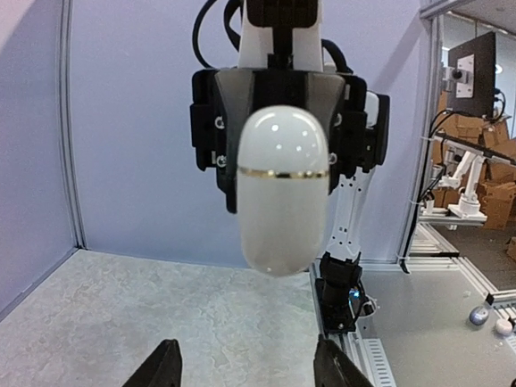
Operator: up or down, end-effector frame, gripper line to the white pill-shaped charging case at <283, 147>, how far
Roughly is fine.
Robot: About 7cm up.
Operator: Exercise: find the lateral displacement from the fingertips to the white pill-shaped charging case at <283, 147>. Roughly is fine.
Robot: Maybe 1cm to the right.
